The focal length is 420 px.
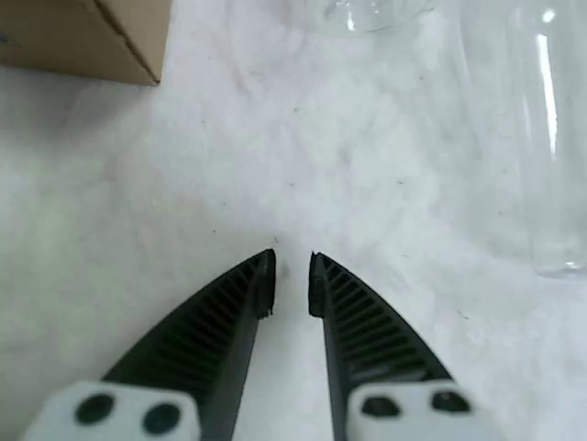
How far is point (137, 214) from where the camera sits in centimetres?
18.1

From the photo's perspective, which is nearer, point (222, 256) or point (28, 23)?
point (28, 23)

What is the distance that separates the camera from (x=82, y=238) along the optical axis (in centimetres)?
17.8

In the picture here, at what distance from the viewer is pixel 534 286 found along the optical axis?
0.196m

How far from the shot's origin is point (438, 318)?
190 mm

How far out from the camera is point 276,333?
0.183 metres

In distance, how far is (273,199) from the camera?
18.7cm

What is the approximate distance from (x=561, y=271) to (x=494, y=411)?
0.247ft

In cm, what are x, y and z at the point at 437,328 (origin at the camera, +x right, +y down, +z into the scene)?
(6.8, 5.1, 19.0)

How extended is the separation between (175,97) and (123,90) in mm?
23

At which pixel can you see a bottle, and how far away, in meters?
(523,138), 0.207 meters

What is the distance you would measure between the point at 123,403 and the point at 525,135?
21.1cm

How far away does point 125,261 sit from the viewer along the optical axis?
0.179 m

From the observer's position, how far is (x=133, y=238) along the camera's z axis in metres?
0.180

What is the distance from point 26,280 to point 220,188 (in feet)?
0.292

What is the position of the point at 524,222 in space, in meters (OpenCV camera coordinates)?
(0.112, 0.003, 0.197)
